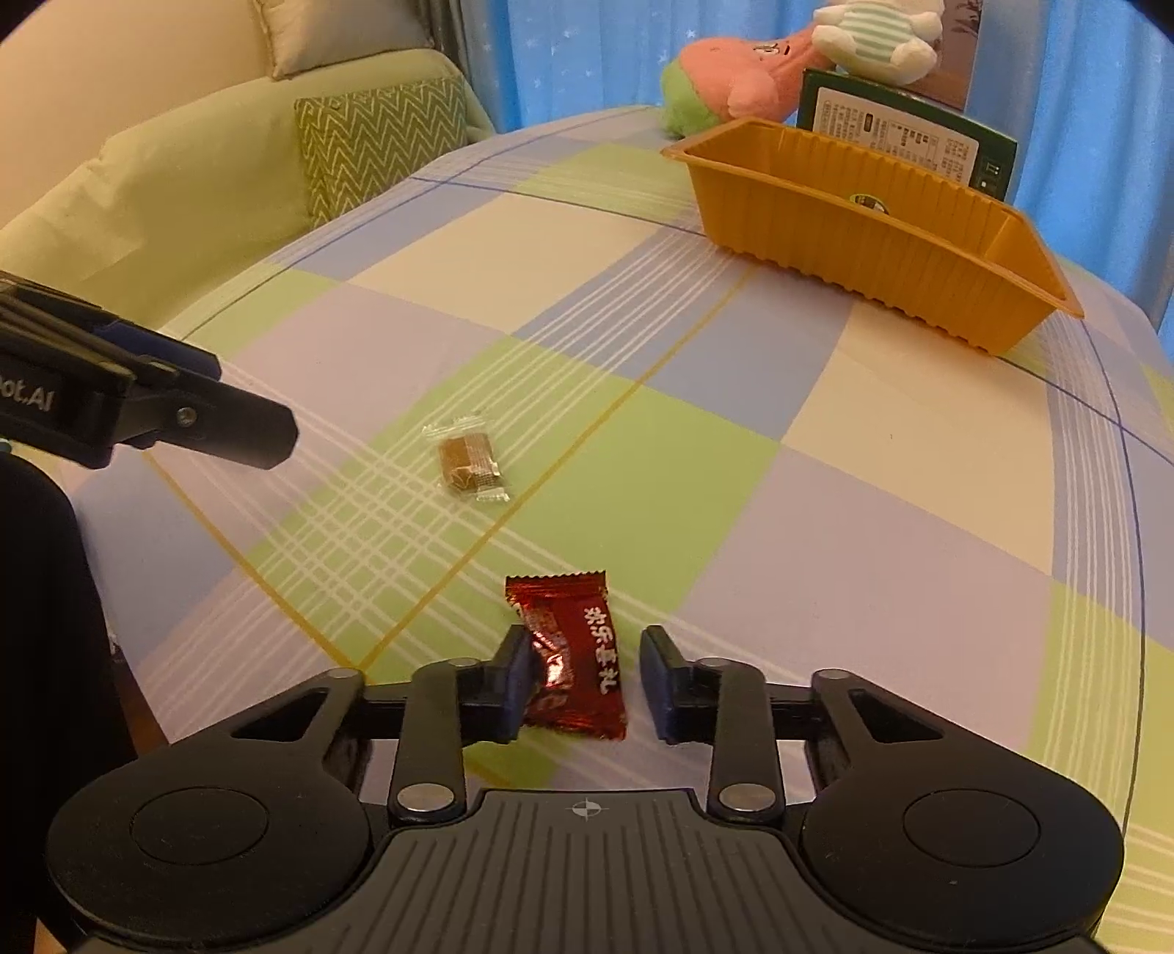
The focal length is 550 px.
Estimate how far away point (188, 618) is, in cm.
17.7
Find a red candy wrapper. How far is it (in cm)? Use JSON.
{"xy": [573, 661], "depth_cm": 14.2}
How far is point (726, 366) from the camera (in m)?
0.262
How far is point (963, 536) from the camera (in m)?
0.197
